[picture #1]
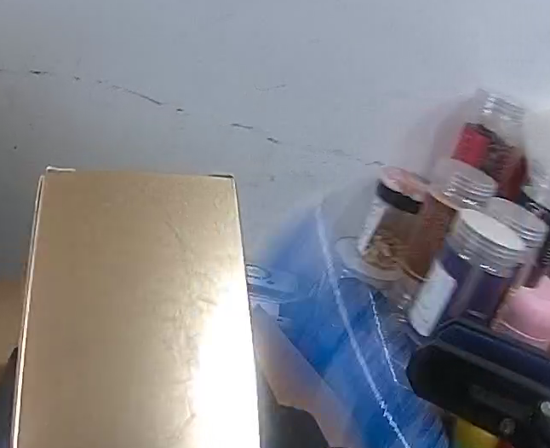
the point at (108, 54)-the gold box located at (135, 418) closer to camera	The gold box located at (135, 418).
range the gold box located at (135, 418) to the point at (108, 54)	50.8cm.
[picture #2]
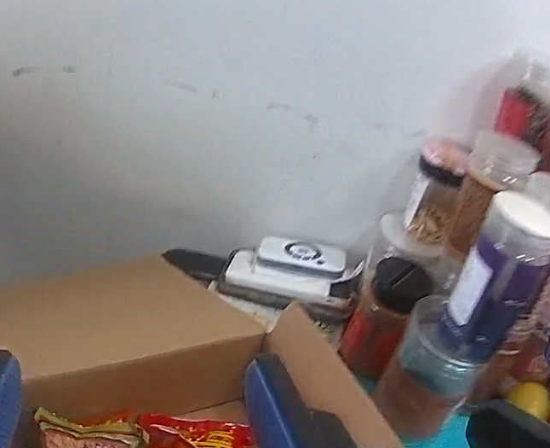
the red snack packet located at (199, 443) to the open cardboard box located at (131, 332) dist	10.7cm.
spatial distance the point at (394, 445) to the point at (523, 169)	23.3cm.
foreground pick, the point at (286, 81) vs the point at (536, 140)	The point at (536, 140).
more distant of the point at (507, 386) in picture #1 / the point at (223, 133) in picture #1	The point at (223, 133) in picture #1.
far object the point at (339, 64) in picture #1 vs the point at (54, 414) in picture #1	The point at (339, 64) in picture #1.
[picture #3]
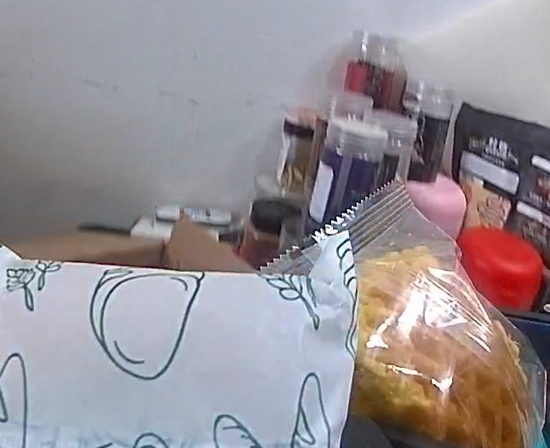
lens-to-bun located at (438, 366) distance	12.9cm.
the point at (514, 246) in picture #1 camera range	35.5cm.
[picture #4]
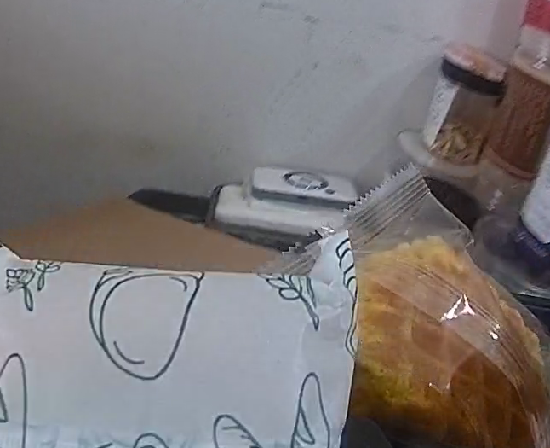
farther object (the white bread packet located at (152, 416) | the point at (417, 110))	The point at (417, 110).
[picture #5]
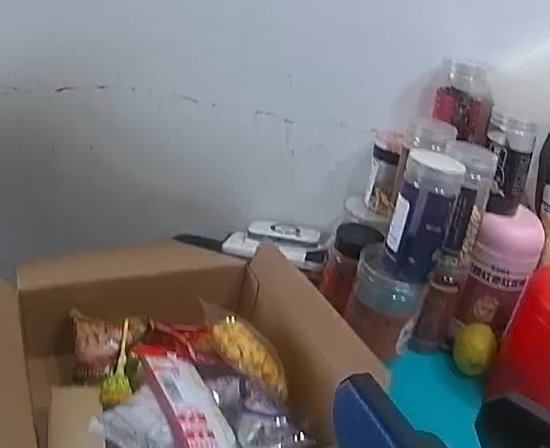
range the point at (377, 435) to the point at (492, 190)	50.7cm.
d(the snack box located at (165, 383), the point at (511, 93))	51.1cm.
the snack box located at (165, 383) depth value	39.8cm.
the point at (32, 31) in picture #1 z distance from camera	50.8cm.
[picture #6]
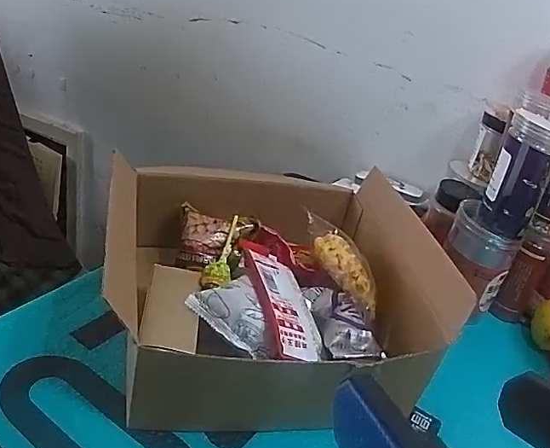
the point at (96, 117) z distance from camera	95.8cm.
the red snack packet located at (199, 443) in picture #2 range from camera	33.9cm.
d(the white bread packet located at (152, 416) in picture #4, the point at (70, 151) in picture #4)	47.3cm.
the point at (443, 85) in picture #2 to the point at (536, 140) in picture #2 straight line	10.8cm.
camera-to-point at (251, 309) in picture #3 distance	8.6cm.
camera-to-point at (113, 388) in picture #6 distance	37.2cm.
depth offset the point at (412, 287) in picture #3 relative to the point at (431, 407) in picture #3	2.3cm.
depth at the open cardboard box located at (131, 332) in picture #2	39.4cm.
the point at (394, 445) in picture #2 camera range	29.6cm.
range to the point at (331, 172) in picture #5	70.1cm.
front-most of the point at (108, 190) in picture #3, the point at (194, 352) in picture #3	The point at (194, 352) in picture #3.
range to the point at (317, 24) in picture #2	48.2cm.
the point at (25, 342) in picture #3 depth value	7.8cm.
